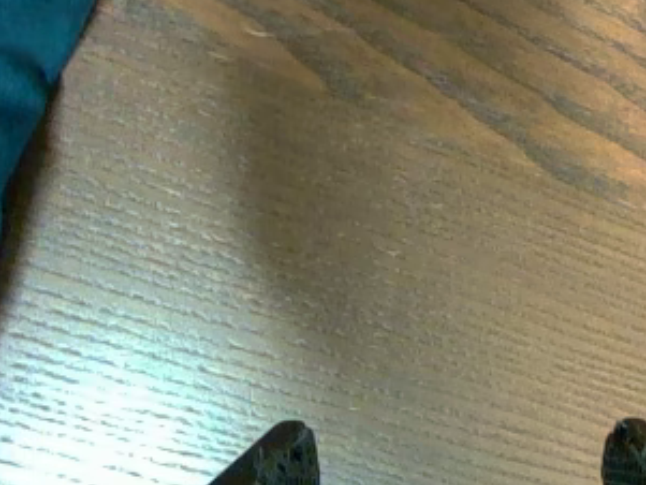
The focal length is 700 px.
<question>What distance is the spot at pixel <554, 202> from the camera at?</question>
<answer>22 centimeters.</answer>
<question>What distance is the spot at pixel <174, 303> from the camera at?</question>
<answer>21 centimeters.</answer>
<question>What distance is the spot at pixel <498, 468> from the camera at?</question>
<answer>22 centimeters.</answer>
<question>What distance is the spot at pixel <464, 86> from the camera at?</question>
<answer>21 centimeters.</answer>
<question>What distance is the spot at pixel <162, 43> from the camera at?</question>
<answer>20 centimeters.</answer>
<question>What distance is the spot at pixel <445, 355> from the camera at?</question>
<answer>22 centimeters.</answer>
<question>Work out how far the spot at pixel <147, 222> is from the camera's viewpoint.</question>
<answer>21 centimeters.</answer>
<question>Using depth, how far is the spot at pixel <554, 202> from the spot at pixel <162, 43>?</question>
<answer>13 centimeters.</answer>
